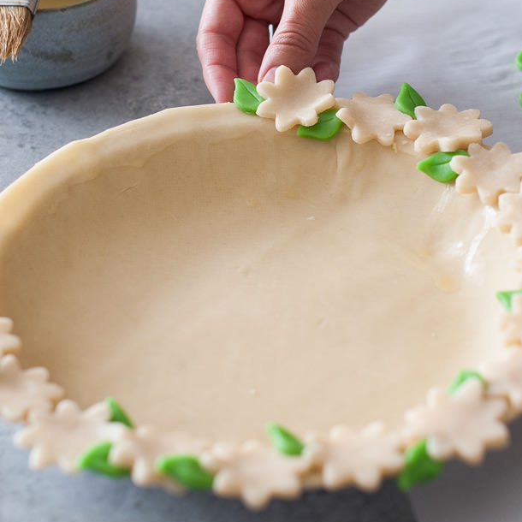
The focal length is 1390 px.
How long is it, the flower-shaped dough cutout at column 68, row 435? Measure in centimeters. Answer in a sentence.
It measures roughly 4.2 cm.
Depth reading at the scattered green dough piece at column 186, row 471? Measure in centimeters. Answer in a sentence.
It's roughly 52.9 cm from the lens.
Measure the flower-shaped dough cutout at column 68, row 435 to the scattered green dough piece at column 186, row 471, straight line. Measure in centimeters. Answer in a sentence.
I get 5.1 cm.
